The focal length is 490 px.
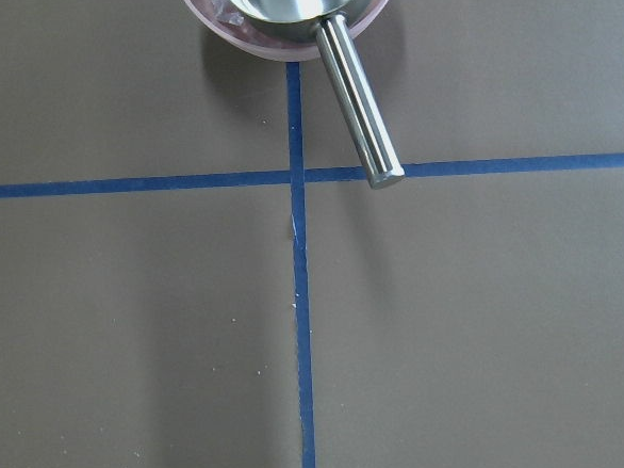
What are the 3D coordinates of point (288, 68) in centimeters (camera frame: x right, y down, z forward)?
(-1.8, -12.2, 36.4)

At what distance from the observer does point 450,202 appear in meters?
0.357

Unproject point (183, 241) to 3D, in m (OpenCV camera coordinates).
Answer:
(-0.095, 0.006, 0.367)

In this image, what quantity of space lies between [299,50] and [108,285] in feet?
0.722

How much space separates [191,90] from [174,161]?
0.180 ft

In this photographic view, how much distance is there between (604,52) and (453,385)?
0.263 meters

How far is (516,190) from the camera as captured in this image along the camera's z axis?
0.354 m

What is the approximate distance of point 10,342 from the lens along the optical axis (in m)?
0.373

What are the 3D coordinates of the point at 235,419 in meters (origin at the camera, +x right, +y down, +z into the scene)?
(-0.056, 0.136, 0.364)

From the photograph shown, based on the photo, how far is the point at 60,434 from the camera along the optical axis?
0.370m

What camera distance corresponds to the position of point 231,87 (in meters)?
0.366

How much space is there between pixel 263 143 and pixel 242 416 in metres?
0.202

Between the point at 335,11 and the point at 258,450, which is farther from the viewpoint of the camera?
the point at 258,450

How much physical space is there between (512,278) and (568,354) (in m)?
0.066

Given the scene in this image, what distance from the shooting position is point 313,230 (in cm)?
36.2

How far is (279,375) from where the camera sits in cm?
36.2

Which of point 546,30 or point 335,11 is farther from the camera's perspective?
point 546,30

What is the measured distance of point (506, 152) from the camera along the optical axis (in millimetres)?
355

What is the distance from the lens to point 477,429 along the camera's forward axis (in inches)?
13.92

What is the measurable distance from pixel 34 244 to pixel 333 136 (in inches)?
9.42

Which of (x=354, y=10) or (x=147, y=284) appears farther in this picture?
(x=147, y=284)
